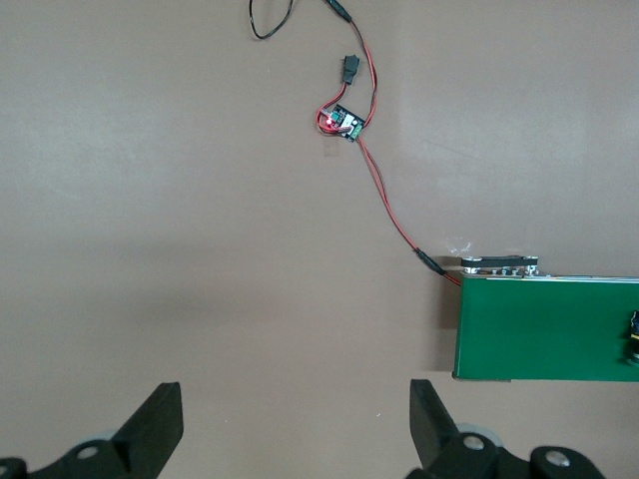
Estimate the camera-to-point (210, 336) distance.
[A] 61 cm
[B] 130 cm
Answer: A
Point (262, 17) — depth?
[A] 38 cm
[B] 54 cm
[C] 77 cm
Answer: B
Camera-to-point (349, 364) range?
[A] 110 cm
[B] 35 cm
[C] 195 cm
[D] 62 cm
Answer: D
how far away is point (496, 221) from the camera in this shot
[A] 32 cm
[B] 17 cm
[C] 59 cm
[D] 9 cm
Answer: C
